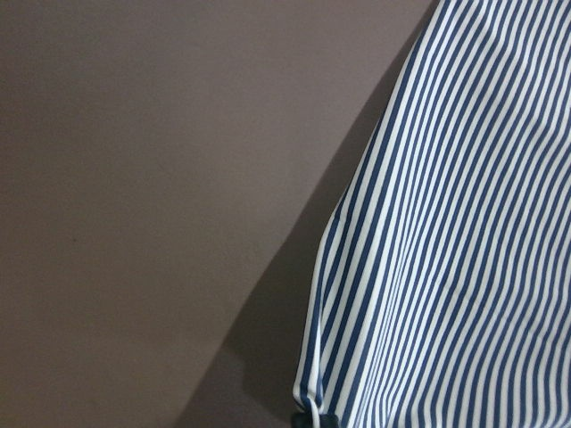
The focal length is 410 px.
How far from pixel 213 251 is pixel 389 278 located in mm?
90

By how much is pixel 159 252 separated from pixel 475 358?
6.98 inches

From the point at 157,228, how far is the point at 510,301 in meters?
0.197

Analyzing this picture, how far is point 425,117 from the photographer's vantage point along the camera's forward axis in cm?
23.7

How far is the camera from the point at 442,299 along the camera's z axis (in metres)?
0.228

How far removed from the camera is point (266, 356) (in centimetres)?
20.2

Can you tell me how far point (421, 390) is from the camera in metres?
0.217

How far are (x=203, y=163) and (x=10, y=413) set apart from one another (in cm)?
14.0

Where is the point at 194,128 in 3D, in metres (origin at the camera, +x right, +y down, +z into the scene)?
(-0.046, -0.044, 0.208)

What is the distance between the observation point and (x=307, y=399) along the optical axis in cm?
16.5

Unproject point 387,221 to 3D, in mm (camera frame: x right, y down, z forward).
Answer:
(53, 3, 216)

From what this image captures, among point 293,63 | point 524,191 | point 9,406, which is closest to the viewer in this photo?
point 9,406

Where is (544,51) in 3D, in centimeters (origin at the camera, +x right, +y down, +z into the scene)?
(16.0, -10.2, 25.5)

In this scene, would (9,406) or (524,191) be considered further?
(524,191)

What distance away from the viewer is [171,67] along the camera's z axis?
0.209 metres

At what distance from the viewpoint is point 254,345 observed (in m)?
0.202

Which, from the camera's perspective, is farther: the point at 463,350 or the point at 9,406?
the point at 463,350

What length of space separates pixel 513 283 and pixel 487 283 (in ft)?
0.053

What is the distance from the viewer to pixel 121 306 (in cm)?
19.2

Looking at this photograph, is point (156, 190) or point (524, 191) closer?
point (156, 190)

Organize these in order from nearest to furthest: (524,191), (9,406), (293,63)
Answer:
(9,406) < (293,63) < (524,191)

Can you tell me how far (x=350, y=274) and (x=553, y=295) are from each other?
129 mm

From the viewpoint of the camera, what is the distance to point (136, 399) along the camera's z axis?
0.620ft
